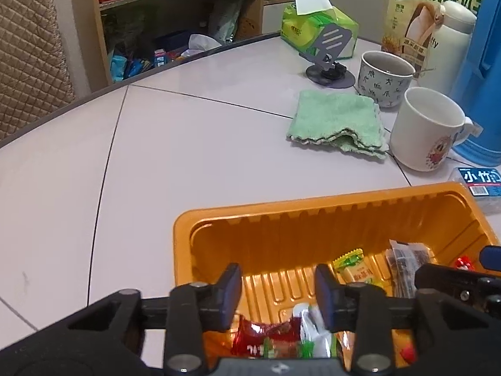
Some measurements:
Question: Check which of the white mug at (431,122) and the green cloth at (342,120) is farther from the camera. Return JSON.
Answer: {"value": "green cloth"}

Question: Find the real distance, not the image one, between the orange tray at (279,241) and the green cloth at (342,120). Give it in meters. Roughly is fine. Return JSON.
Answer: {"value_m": 0.21}

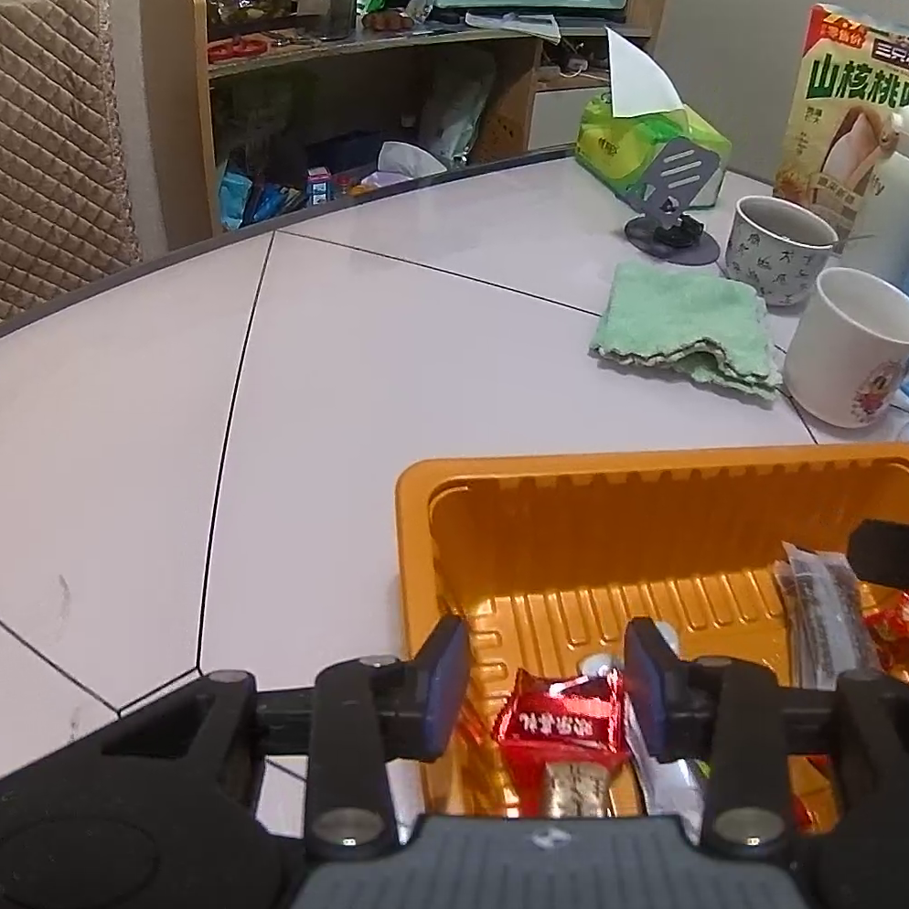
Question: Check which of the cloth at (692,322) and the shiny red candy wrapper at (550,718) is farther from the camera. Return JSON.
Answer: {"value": "cloth"}

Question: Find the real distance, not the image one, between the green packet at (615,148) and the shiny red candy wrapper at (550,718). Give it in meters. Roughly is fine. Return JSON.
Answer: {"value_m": 0.55}

